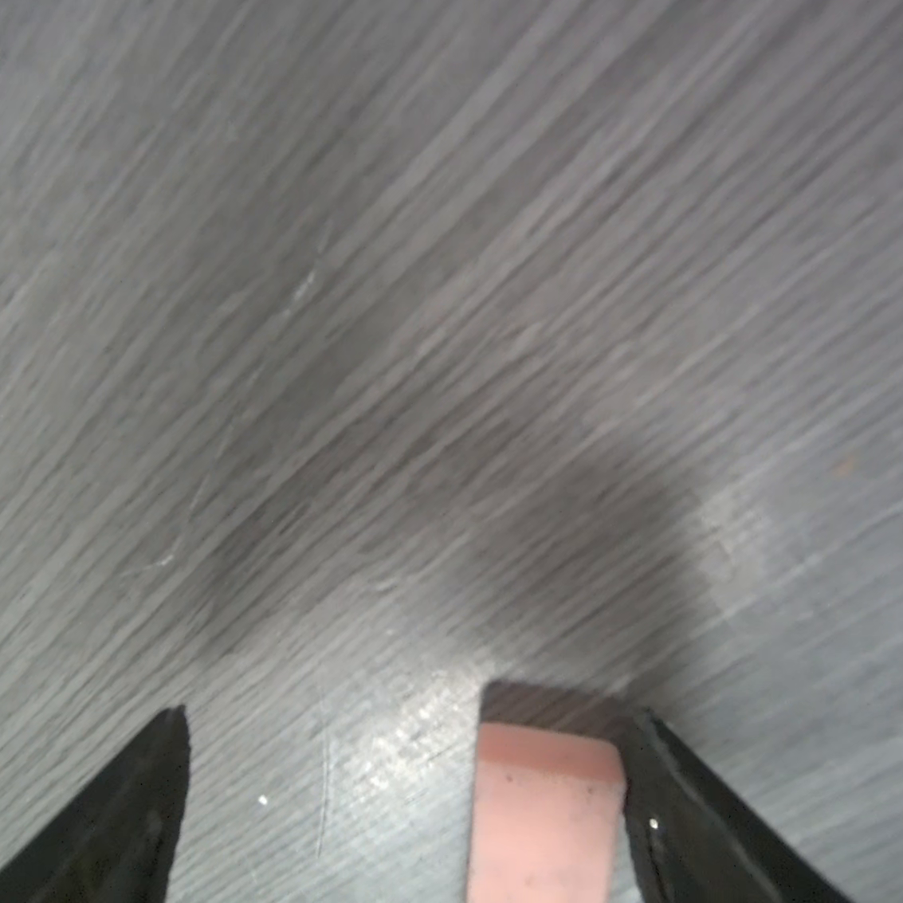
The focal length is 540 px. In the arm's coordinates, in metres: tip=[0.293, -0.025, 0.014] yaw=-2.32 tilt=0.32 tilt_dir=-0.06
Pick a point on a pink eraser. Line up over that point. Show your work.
Pink eraser: pixel (543, 814)
Going straight down, the gripper lands at: (427, 713)
Gap right in the image: about 0.021 m
Gap up in the image: about -0.008 m
Image right, in the arm's axes = (cos(yaw), sin(yaw)) = (cos(-2.32), sin(-2.32)) = (-0.681, -0.732)
Image up, in the arm's axes = (-sin(yaw), cos(yaw)) = (0.732, -0.681)
Move = gap right * image right + gap up * image up = 0.021 * (-0.681, -0.732) + (-0.008) * (0.732, -0.681) = (-0.020, -0.010) m
New position = tip + move = (0.293, -0.025) + (-0.020, -0.010) = (0.273, -0.035) m
Distance to move = sqrt((-0.020)^2 + (-0.010)^2) = 0.022 m
Lined up already (within 0.02 m)? 0.022 >= 0.02, so no
